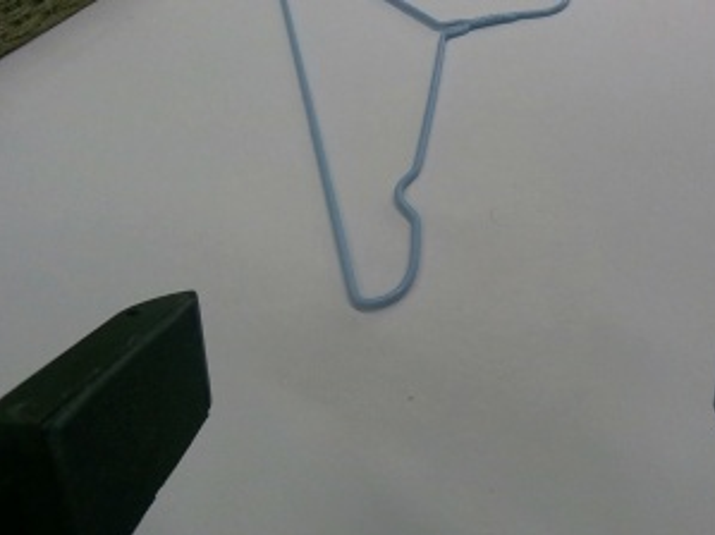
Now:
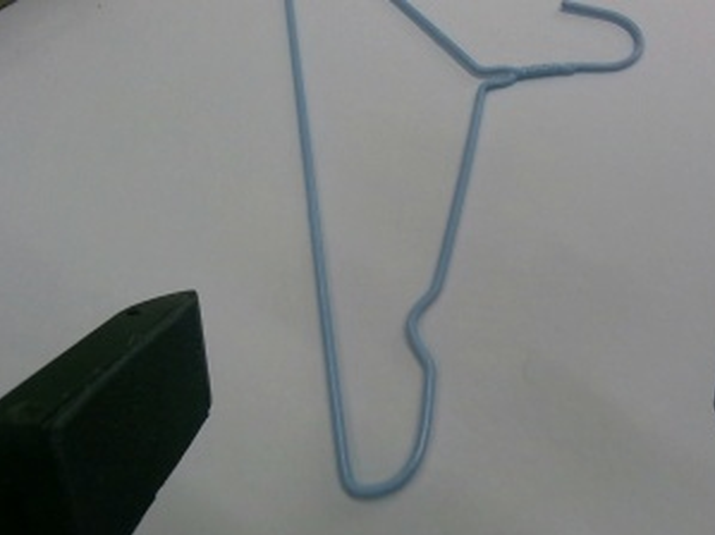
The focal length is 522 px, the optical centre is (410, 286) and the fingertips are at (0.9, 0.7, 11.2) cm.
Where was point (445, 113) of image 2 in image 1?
[414, 61]
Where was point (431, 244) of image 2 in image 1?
[411, 142]
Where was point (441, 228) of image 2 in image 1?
[417, 130]
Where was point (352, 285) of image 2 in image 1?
[350, 174]
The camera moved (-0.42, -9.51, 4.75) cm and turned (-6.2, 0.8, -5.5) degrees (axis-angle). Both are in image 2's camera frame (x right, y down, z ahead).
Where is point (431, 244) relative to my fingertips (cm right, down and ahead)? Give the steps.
In image 1: (411, 142)
Lens distortion: small
Corrected for the turn = (411, 142) rotated by (6.2, -0.8, 5.5) degrees = (421, 80)
Parallax in y = 80 - 244 = -164 px
Pixels from centre = 80 - 286 = -206 px
Depth = (focal length * move down - pixels from centre * move ahead) / parallax = (522 * (-9.51) - (-206) * 4.75) / (-164) = (-4964.22 - (-978.5)) / (-164) = -3985.72 / (-164) = 24.3 cm
Right of the camera = (x - centre x) * depth / focal length = (431 - 410) * 24.3 / 522 = 1.0 cm
Down from the camera = (y - centre y) * depth / focal length = (244 - 286) * 24.3 / 522 = -2.0 cm
From the fingertips = (right, down, depth) - fingertips = (1.0, -2.0, 24.3) - (0.9, 0.7, 11.2) = (0.1, -2.7, 13.1) cm
Would closing now pinch that exact spot? no
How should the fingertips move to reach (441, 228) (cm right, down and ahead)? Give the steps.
In image 1: (417, 130)
Lens distortion: small
Corrected for the turn = (417, 130) rotated by (6.2, -0.8, 5.5) degrees = (428, 67)
Parallax in y = 67 - 228 = -161 px
Pixels from centre = 67 - 286 = -219 px
Depth = (focal length * move down - pixels from centre * move ahead) / parallax = (522 * (-9.51) - (-219) * 4.75) / (-161) = (-4964.22 - (-1040.25)) / (-161) = -3923.97 / (-161) = 24.4 cm
Right of the camera = (x - centre x) * depth / focal length = (441 - 410) * 24.4 / 522 = 1.4 cm
Down from the camera = (y - centre y) * depth / focal length = (228 - 286) * 24.4 / 522 = -2.7 cm
From the fingertips = (right, down, depth) - fingertips = (1.4, -2.7, 24.4) - (0.9, 0.7, 11.2) = (0.5, -3.4, 13.2) cm
Would closing now pinch that exact spot? no
